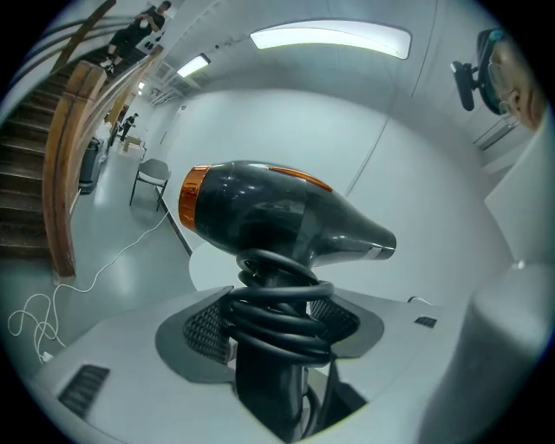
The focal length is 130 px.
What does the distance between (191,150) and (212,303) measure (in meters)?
2.282

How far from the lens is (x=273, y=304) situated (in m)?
0.085

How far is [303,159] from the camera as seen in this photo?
0.921 m

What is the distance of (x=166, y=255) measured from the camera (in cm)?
125.3

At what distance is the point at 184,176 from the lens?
5.280 feet

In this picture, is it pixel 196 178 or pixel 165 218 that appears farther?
pixel 165 218

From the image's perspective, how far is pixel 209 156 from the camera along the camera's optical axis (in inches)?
54.77

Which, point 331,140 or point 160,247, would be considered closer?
point 331,140

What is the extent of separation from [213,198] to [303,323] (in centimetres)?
10.9

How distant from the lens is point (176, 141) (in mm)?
1940

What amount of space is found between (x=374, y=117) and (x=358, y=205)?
2.410 ft

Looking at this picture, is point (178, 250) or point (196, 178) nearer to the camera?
point (196, 178)

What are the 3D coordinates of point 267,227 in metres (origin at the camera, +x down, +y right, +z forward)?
(0.004, -0.007, 0.093)

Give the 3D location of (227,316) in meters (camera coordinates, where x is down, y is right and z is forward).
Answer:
(0.076, -0.040, 0.089)

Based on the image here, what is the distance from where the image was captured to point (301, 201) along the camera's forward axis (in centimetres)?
9.5

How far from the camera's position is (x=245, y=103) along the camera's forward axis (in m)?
1.247

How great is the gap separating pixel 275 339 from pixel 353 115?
130.1 cm

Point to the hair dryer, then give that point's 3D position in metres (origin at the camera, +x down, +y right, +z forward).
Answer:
(269, 212), at (-0.007, -0.006, 0.091)
